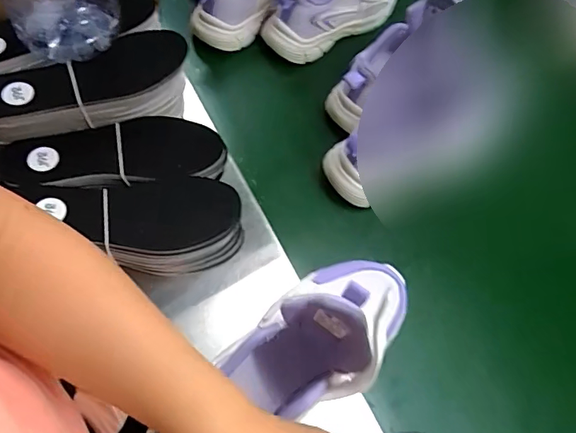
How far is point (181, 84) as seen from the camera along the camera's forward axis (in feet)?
1.614

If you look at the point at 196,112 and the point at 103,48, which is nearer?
the point at 103,48

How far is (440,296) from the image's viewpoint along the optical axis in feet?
1.751

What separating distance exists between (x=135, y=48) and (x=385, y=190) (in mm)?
316

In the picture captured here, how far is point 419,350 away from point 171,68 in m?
0.384

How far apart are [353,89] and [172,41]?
211mm

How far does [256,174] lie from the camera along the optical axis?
56.9 centimetres

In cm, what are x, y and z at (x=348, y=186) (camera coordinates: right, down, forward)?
(6.7, -3.5, 54.1)

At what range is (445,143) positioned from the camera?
58.2cm

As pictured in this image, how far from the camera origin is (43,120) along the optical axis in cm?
43.7

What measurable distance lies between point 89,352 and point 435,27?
19.86 inches

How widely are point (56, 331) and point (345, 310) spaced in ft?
0.594

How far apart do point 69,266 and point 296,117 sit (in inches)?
15.42

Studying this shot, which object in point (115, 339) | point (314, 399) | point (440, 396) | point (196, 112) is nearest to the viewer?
point (115, 339)

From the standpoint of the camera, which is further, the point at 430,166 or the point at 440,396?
the point at 430,166

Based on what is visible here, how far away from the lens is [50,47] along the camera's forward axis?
440mm

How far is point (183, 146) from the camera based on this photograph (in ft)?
1.603

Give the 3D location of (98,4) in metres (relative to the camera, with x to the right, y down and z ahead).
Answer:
(-0.184, -0.206, 0.438)

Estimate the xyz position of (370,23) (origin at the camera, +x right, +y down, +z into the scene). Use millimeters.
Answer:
(117, -276, 668)

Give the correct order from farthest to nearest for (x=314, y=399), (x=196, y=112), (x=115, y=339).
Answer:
(x=196, y=112) > (x=314, y=399) > (x=115, y=339)

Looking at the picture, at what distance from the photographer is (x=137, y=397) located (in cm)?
25.7

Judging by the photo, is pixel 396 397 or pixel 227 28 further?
pixel 227 28

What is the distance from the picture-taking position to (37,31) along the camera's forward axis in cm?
43.0
